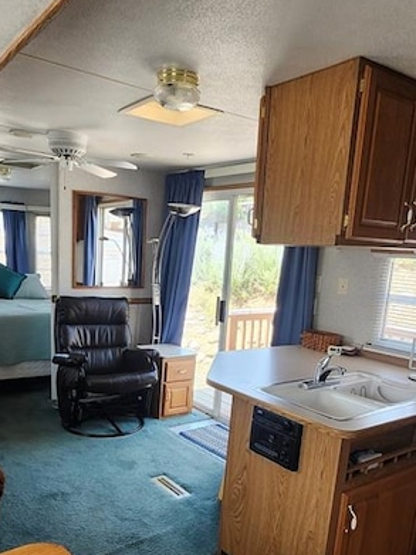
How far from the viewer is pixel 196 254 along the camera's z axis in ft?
16.1

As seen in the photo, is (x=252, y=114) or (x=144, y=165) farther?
(x=144, y=165)

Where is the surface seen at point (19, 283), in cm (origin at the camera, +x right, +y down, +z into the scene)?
(-252, 13, 612)

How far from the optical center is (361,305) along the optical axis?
3.09 metres

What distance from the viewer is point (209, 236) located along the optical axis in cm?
480

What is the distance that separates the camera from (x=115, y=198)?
5.05 meters

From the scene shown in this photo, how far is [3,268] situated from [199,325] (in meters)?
3.02

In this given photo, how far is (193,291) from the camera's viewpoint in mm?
4951

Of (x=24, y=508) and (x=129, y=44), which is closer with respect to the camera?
(x=129, y=44)

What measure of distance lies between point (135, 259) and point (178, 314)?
0.80 metres

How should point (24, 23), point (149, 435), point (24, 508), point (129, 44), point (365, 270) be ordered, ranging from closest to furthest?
point (24, 23)
point (129, 44)
point (24, 508)
point (365, 270)
point (149, 435)

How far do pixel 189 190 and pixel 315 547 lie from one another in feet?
12.1

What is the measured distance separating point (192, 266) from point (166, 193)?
921 mm

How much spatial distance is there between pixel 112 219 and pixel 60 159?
1559mm

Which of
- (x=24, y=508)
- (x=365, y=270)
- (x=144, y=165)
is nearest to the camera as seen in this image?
(x=24, y=508)

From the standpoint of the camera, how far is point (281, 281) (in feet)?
11.7

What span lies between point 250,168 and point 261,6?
279 centimetres

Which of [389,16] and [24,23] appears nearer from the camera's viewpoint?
[24,23]

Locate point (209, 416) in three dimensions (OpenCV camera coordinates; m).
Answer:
(0.00, 1.38, 4.39)

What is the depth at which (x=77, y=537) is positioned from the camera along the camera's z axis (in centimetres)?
232

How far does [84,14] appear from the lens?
1636mm

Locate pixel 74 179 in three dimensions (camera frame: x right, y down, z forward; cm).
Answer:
(-133, -91, 476)

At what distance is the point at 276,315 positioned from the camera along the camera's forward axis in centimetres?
361
